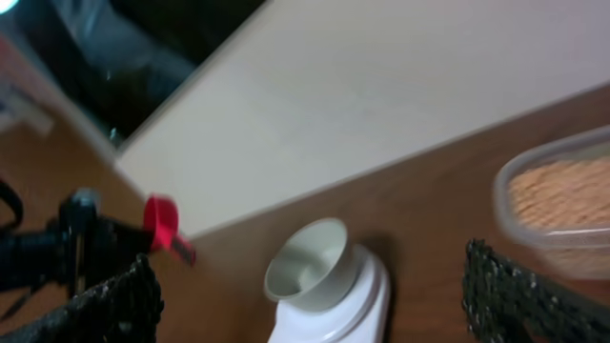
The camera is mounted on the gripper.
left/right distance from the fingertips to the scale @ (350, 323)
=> right: 4.9 cm
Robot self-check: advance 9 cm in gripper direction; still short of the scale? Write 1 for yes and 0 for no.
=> 1
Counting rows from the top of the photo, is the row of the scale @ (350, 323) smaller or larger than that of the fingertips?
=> larger
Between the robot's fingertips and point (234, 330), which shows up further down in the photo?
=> point (234, 330)
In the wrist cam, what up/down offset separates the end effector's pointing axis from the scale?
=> down: 20.8 cm
